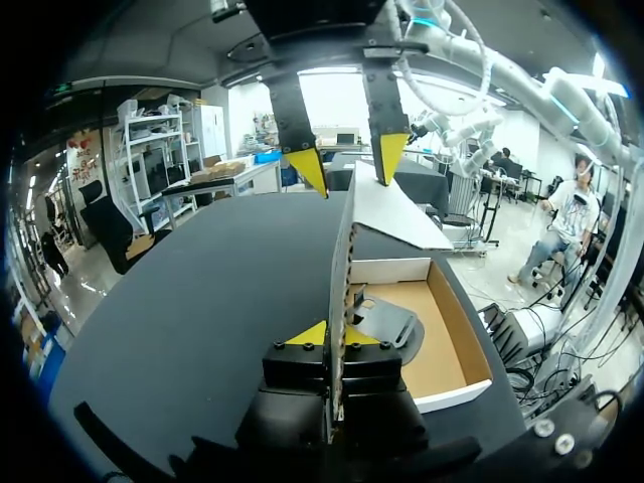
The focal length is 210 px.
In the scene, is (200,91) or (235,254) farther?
(200,91)

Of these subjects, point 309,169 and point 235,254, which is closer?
point 309,169

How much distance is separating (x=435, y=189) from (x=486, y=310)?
830 millimetres

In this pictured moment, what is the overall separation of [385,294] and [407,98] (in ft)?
15.219

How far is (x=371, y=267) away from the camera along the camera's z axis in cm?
30.1

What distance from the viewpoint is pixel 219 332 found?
0.232 metres

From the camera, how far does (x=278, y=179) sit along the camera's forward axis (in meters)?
2.237

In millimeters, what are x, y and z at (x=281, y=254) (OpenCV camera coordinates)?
(-94, 10, 394)

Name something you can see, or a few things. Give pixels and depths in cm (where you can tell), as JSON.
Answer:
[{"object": "lid", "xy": [342, 262]}, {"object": "stand", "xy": [387, 324], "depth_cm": 22.7}]

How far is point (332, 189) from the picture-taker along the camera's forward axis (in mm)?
1154

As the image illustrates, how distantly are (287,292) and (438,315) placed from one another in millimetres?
215

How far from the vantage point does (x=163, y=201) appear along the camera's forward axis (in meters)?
2.243

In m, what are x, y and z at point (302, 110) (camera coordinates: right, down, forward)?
(-0.018, -0.086, 0.110)

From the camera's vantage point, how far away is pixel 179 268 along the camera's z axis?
35.4cm

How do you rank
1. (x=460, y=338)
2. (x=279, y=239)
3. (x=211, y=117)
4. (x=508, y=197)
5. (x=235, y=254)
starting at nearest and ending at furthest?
(x=460, y=338)
(x=235, y=254)
(x=279, y=239)
(x=211, y=117)
(x=508, y=197)

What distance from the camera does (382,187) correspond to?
0.137 metres

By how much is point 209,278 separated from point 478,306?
1531 millimetres

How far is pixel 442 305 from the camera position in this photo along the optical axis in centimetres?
24.9
